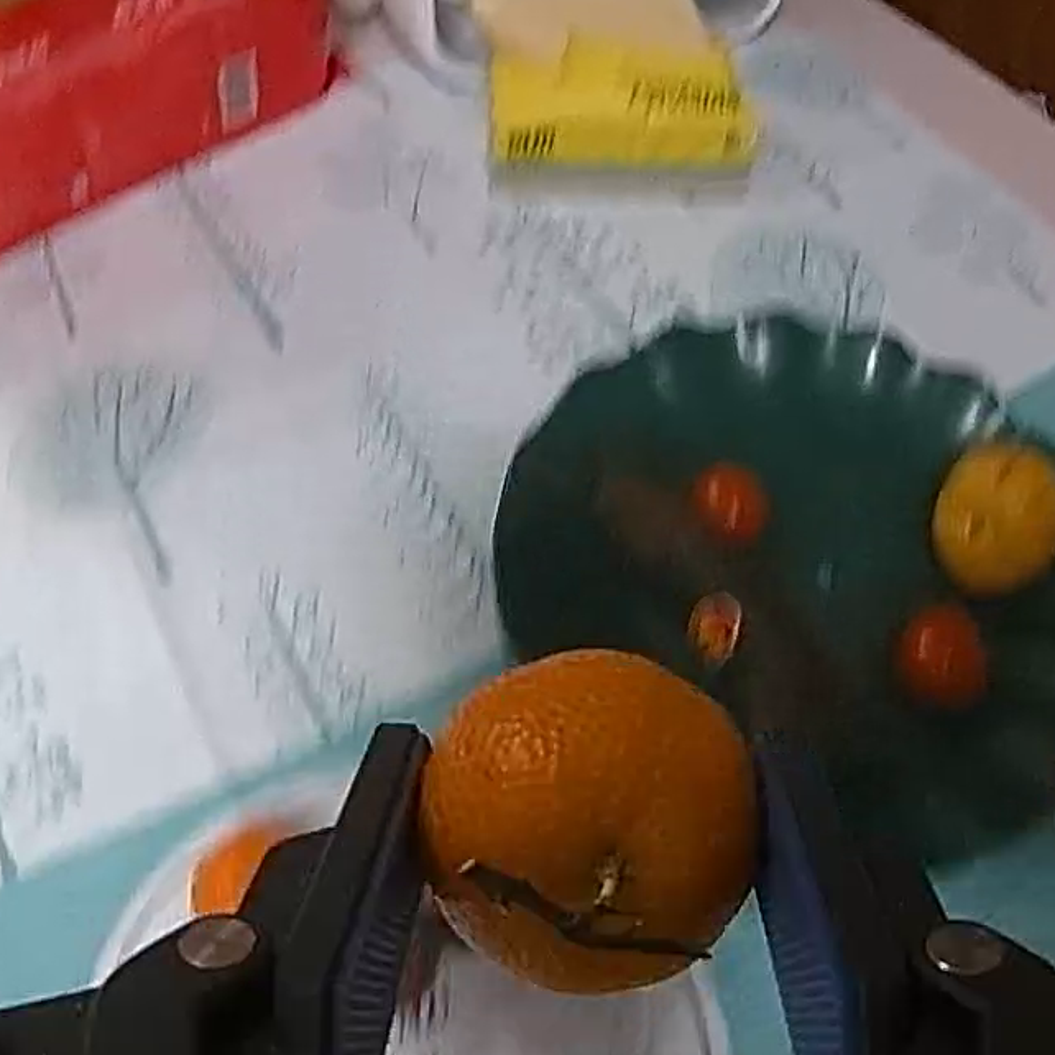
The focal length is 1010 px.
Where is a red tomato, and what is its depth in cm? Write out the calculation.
Location: (940, 666)
Endpoints: (940, 603), (940, 709)
Size in the image = 709 - 603 = 106 px
True size: about 3.6 cm
Depth = focal length * true size / size in the image = 1010 * 3.6 / 106 = 34.3 cm
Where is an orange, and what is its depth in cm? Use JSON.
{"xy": [584, 778], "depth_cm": 9.8}
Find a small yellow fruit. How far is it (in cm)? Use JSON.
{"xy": [1004, 503], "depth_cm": 33.9}
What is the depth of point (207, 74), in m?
0.469
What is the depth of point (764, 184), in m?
0.517
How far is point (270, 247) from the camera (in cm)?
47.1
